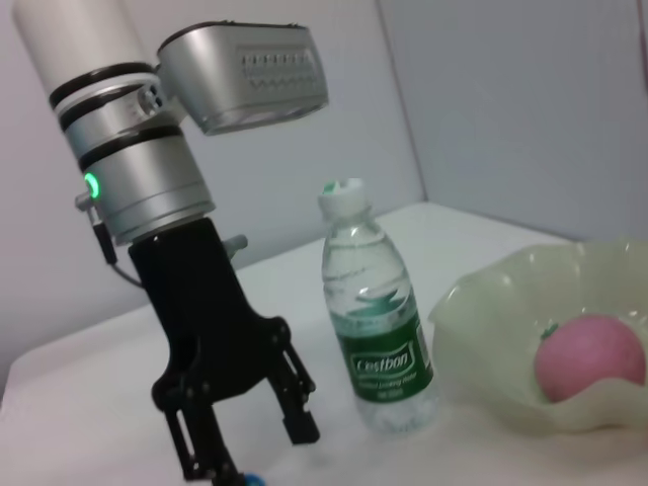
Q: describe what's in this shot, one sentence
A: A silver and black robot arm with a gripper reaches down over a white table, next to a green-labelled plastic water bottle and a pale wavy-edged bowl with a round pink object in it.
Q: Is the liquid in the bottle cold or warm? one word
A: Unknown
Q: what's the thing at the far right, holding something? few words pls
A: pale green bowl with a wavy rim
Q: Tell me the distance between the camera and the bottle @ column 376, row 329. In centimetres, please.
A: 39.2
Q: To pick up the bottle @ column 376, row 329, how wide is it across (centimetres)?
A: 5.7
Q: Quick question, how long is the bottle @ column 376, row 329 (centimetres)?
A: 17.5
